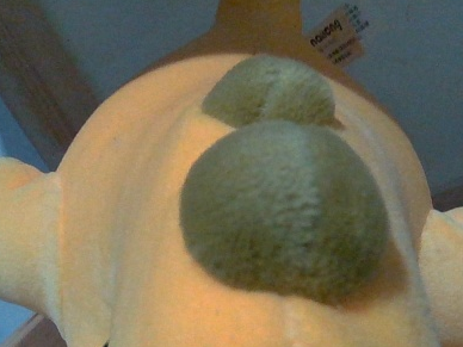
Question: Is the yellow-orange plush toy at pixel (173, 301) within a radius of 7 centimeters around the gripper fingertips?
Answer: yes

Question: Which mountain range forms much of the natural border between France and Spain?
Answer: The Pyrenees form much of the natural border between France and Spain.

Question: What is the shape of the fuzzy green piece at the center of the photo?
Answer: Rounded, roughly oval

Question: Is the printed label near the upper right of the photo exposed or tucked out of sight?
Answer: The printed label is exposed, with its dark lettering in view.

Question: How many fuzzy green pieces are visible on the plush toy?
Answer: Two fuzzy green pieces are visible on the plush toy.

